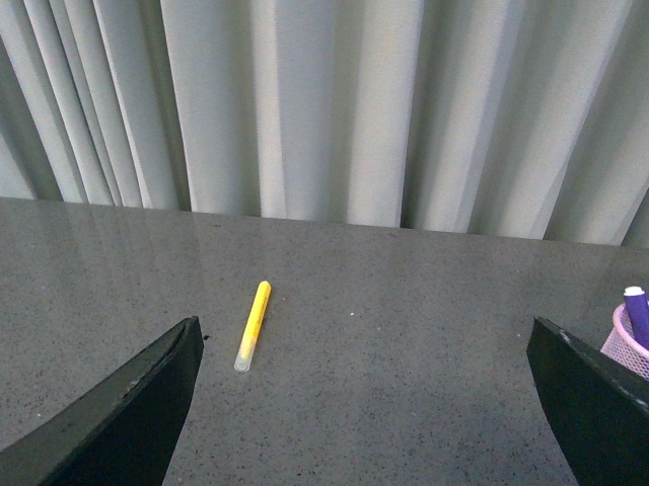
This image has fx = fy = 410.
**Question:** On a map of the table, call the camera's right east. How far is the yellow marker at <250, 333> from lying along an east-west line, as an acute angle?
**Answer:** 85°

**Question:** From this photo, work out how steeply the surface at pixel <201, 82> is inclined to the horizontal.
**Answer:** 87°

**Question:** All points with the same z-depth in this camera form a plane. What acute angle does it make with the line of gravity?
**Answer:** 30°

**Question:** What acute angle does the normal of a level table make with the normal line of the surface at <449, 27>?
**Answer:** 84°

